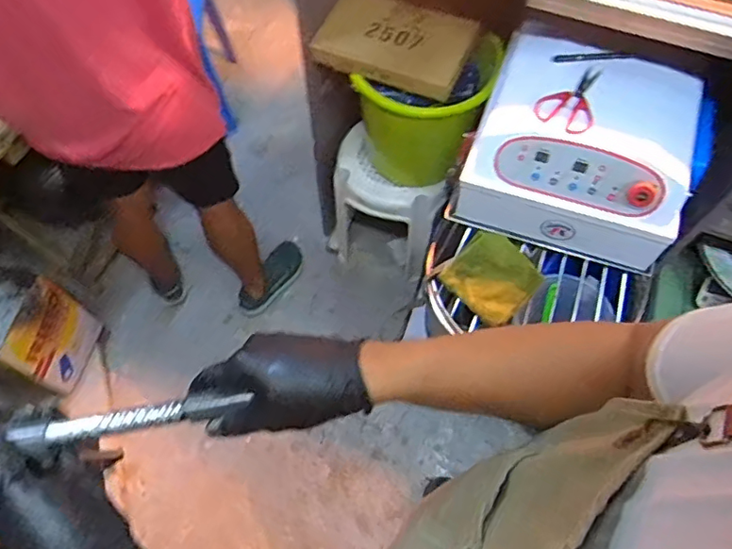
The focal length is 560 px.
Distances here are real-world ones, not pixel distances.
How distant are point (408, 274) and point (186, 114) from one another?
3.085ft

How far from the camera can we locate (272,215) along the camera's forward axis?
2.037m

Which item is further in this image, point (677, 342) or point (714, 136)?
point (714, 136)

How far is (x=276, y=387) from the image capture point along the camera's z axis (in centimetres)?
43.2

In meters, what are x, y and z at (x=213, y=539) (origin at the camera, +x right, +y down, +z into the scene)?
(-0.399, 0.693, 1.455)

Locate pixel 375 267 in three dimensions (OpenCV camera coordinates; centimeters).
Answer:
(3.3, -2.4, 185.2)

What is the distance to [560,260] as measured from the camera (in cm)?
109.9

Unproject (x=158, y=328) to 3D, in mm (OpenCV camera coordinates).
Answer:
(-663, 174, 1778)

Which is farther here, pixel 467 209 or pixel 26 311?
pixel 26 311

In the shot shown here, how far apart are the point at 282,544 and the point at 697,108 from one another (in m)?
1.348

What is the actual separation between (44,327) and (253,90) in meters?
1.255

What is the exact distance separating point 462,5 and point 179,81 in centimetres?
56.9

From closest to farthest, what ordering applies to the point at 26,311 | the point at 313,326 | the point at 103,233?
the point at 26,311 → the point at 103,233 → the point at 313,326

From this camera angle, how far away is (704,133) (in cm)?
102.5

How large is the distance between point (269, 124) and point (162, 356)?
101.4 centimetres

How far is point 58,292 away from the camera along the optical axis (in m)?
1.449

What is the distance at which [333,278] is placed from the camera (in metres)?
1.870

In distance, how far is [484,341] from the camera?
47.1 cm

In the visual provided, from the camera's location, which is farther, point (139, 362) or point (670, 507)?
point (139, 362)

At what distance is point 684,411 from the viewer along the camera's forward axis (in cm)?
30.7

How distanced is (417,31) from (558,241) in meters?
0.529

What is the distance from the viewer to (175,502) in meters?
1.472

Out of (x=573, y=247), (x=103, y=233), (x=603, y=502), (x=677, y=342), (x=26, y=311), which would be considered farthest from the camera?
(x=103, y=233)
